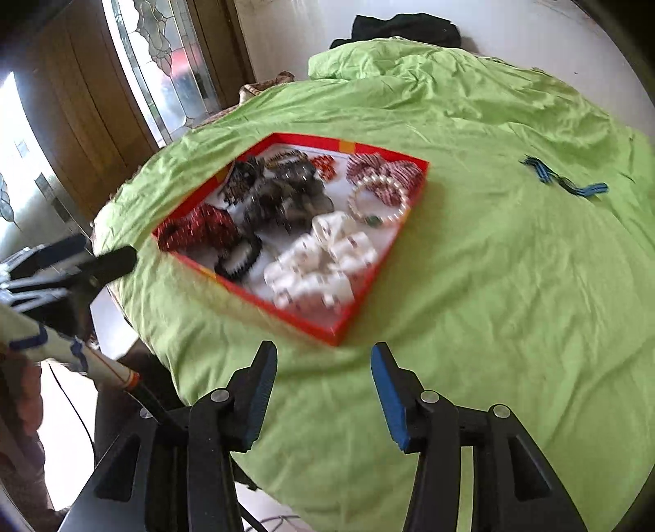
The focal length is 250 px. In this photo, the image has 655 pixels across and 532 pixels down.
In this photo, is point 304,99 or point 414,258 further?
point 304,99

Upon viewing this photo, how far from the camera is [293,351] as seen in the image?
7.26 inches

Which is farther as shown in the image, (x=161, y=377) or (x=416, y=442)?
(x=161, y=377)

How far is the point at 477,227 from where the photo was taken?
243 millimetres

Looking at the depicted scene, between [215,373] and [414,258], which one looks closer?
[215,373]

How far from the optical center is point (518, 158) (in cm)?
31.9

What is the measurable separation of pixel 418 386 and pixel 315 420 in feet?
0.355

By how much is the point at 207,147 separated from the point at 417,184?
1.363 ft

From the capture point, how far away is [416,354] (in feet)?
0.578

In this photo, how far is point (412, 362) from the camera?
173 millimetres

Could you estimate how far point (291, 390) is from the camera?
17.4 cm

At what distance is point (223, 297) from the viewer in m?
0.225

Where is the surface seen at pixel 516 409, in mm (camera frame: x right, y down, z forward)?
(151, 100, 133)

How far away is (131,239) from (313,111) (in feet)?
1.499

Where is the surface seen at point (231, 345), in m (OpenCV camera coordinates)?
(-0.075, 0.052, 0.191)

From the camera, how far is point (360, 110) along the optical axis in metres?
0.459

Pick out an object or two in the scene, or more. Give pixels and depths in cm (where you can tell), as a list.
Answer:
- pearl bracelet (378, 204)
- maroon dotted scrunchie (196, 229): 23.6 cm
- blue striped ribbon (565, 183)
- white scrunchie (320, 261): 20.5 cm
- red tray (286, 309): 18.6 cm

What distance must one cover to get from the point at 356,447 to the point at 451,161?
0.393m
